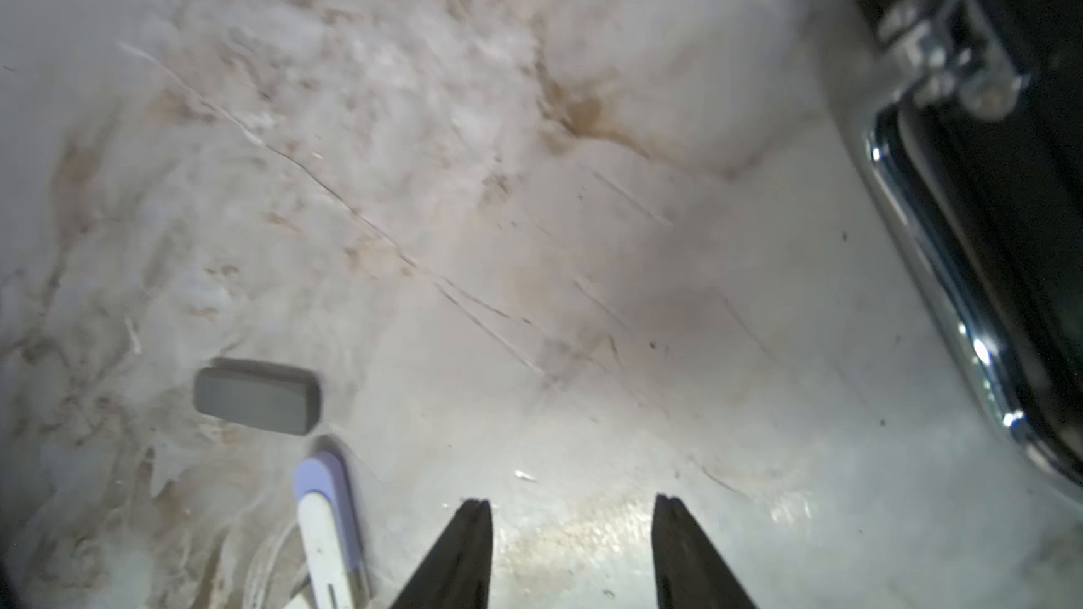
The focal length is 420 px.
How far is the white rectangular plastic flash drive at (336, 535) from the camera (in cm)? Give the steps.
Physical span ≈ 1.9 cm
Edges: (303, 542), (357, 532)
Apparent span = √((357 - 303)² + (542 - 532)²) = 55 px
Depth = focal length × physical span / apparent span = 420 × 1.9 / 55 = 14.5 cm
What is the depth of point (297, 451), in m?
0.17
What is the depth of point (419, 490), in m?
0.16
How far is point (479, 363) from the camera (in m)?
0.15
